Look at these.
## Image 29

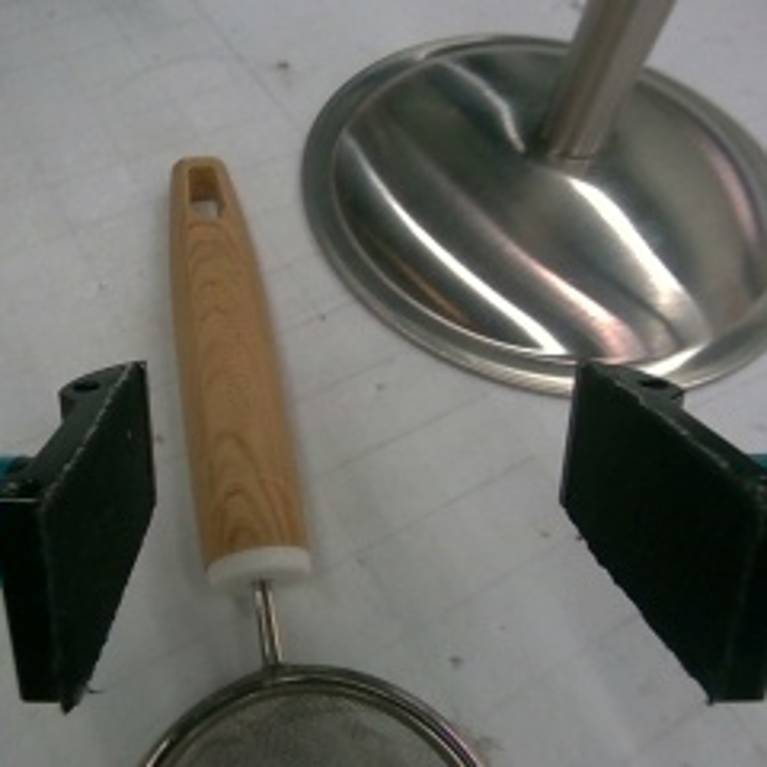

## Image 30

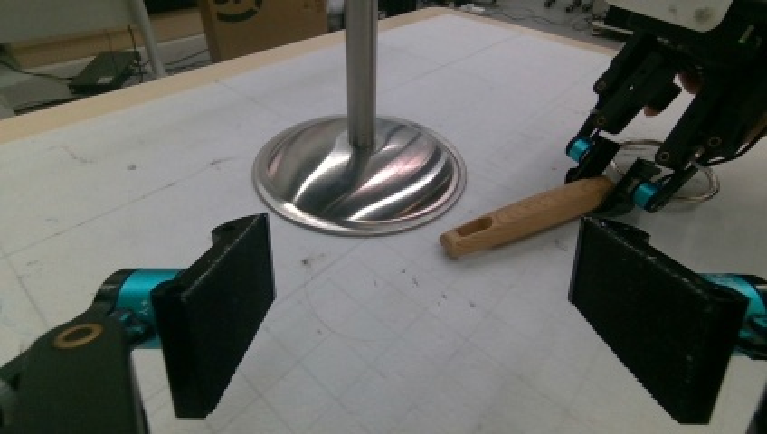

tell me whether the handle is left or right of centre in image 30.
right
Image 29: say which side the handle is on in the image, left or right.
left
